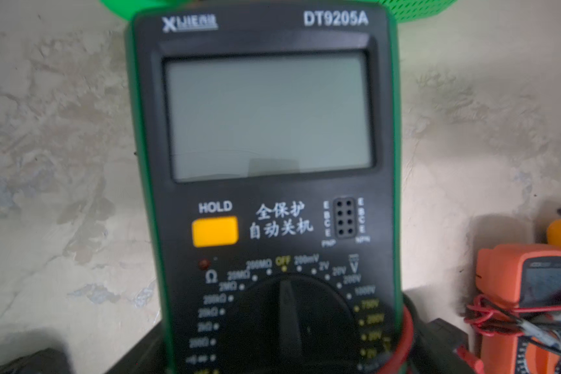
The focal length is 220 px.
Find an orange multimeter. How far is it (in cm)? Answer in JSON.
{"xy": [526, 275], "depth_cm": 19.9}
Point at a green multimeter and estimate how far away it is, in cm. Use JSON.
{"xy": [266, 84], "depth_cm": 6.8}
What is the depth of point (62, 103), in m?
0.200
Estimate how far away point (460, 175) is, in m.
0.248
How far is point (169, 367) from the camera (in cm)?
6.7
